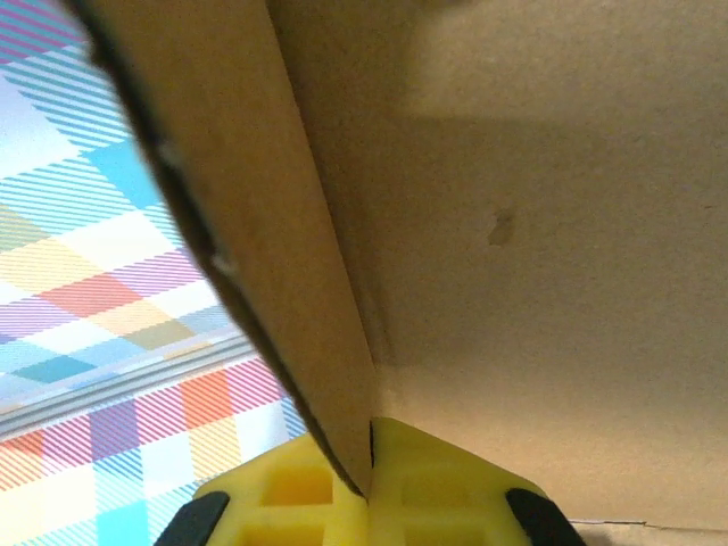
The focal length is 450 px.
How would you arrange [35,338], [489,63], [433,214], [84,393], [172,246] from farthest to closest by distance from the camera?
[84,393]
[35,338]
[172,246]
[433,214]
[489,63]

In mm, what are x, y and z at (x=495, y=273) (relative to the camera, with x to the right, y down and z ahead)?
(29, 0, 94)

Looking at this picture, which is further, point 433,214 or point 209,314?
point 209,314

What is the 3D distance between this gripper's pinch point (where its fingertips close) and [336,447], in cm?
3.5

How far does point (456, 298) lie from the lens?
10.0 centimetres

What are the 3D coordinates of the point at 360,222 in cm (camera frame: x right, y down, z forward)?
(0.0, -1.0, 8.2)

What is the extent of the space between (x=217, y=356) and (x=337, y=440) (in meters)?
0.813

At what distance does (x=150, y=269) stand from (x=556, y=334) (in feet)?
1.753

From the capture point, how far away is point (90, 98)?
12.88 inches

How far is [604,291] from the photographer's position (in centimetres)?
9.7

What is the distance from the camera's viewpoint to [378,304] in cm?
9.9

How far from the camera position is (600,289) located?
96mm

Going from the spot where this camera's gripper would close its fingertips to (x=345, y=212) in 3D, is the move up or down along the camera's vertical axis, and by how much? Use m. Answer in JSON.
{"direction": "up", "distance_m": 0.046}

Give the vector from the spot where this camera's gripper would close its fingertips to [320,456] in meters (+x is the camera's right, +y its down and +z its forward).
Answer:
(-0.008, -0.005, -0.020)

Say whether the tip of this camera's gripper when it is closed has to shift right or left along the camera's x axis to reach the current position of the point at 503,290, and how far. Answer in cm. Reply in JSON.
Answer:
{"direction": "right", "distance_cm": 3.0}

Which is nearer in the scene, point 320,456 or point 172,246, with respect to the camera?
point 320,456

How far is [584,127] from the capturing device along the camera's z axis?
2.72 inches

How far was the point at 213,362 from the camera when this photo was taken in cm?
82.3

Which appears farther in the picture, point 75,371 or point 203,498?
point 75,371

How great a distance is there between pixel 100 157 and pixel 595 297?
15.90 inches

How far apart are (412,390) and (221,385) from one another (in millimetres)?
762

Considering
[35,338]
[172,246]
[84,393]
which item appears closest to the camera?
[172,246]

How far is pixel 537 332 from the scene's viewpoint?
0.107 meters

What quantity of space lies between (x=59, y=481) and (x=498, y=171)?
0.963 m

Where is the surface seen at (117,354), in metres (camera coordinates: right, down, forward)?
(-0.397, 0.132, 0.732)

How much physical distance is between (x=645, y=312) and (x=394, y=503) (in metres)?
0.075

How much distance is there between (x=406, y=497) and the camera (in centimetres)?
6.5
